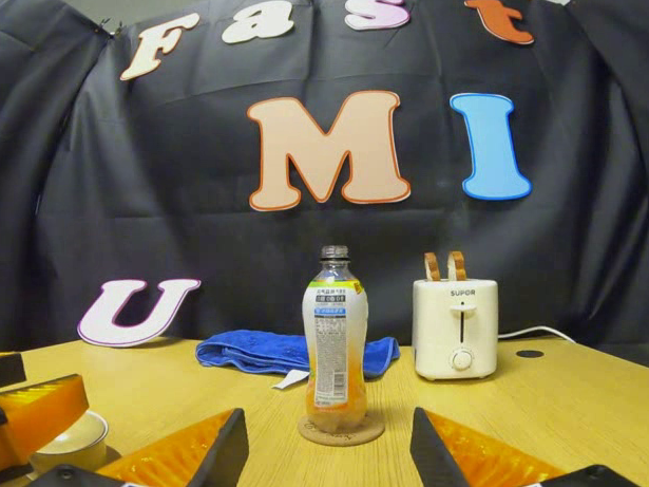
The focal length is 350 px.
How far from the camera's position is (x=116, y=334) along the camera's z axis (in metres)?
0.67

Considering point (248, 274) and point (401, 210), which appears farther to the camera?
point (248, 274)

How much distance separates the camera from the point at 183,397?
1.302 ft

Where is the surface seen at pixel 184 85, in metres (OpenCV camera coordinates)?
(-0.421, -0.545, 0.856)

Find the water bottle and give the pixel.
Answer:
(335,347)

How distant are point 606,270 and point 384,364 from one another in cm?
60.7

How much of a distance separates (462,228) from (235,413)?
69.5 cm

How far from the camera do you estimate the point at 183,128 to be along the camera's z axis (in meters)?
0.85

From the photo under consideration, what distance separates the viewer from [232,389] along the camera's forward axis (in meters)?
0.45

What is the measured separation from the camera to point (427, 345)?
471mm

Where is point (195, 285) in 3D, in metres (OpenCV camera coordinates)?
(-0.346, 0.124, 0.860)

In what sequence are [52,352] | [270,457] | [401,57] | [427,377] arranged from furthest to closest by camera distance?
1. [401,57]
2. [52,352]
3. [427,377]
4. [270,457]

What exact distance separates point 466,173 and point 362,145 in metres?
0.25

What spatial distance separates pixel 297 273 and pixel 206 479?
723mm

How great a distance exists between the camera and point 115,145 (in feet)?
2.95

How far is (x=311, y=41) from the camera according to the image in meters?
0.80

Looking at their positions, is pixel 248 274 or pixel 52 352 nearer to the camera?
pixel 52 352

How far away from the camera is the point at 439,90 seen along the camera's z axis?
726 millimetres
